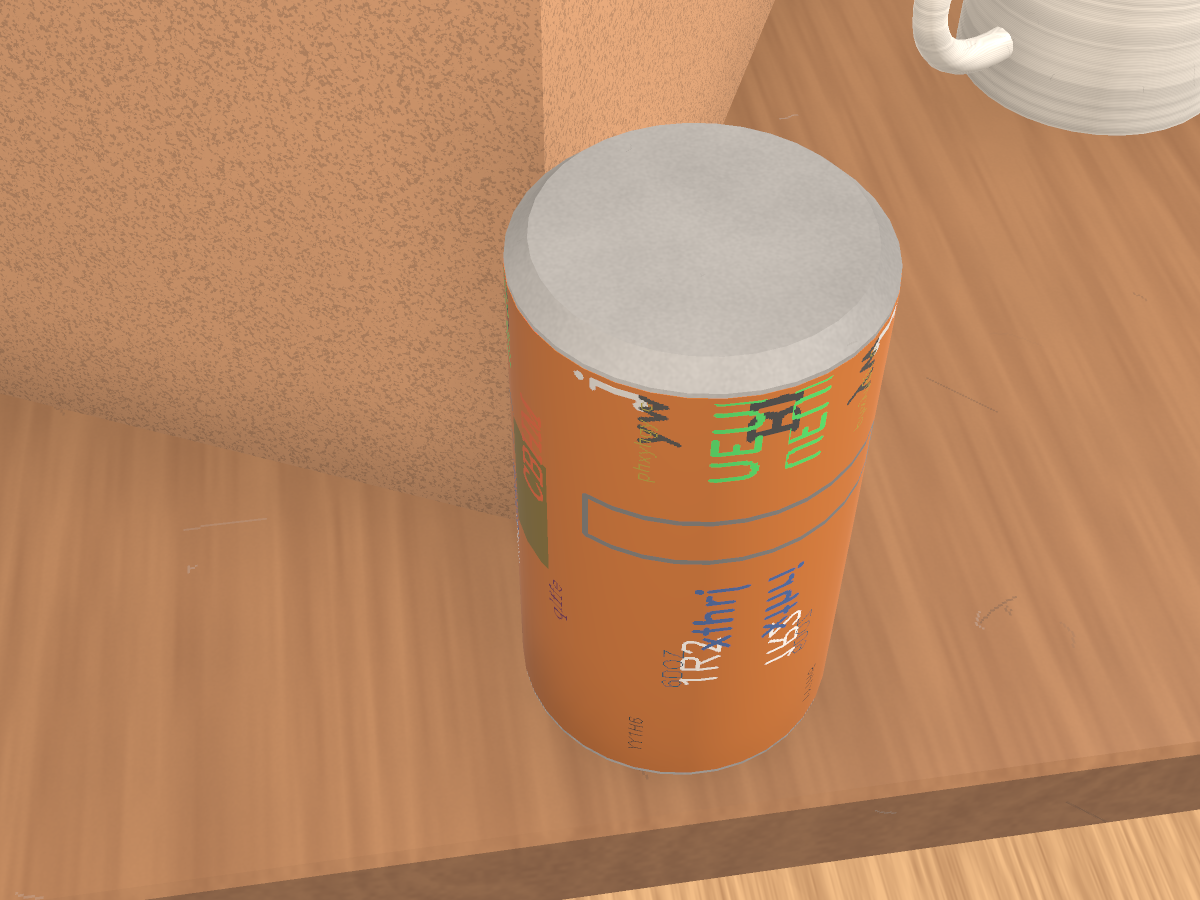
camera range to the point at (509, 445) (cm) = 35.7
sensor-to-can located at (690, 432) distance (cm) = 24.9
camera range to the point at (857, 687) (cm) = 34.7
direct distance the point at (629, 554)–the can located at (690, 432) (cm) = 3.5
more distant: the point at (741, 315) or the point at (715, 656) = point at (715, 656)
the point at (629, 554) depth from viewpoint (cm) = 27.6
distance camera to the point at (868, 494) (cm) = 38.3
range to the point at (553, 301) (cm) = 25.1
